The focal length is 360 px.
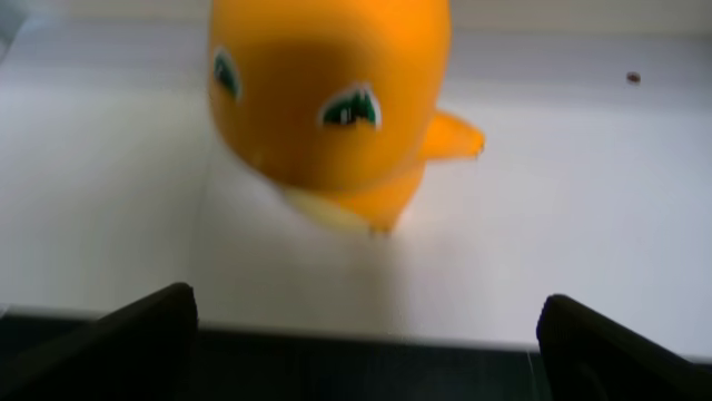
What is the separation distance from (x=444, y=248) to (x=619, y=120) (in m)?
0.14

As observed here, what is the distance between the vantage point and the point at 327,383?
164 mm

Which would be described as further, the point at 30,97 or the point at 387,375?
the point at 30,97

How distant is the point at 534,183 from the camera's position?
0.20m

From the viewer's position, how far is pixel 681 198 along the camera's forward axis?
0.19 m

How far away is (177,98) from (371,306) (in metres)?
0.17

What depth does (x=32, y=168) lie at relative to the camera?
0.21 m

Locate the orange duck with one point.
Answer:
[335, 101]

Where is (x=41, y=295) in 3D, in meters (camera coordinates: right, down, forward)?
(-0.156, 0.048, 0.181)

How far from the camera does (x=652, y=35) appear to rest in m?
0.24

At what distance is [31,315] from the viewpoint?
0.584 ft

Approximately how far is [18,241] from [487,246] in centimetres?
25.0

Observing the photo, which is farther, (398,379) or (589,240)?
(589,240)

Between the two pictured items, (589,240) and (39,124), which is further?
(39,124)

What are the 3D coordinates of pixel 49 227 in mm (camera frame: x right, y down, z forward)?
(-164, 14, 196)

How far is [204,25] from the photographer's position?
25.3cm

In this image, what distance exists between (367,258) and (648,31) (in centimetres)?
24.3

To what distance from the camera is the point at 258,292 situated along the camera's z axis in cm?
17.9
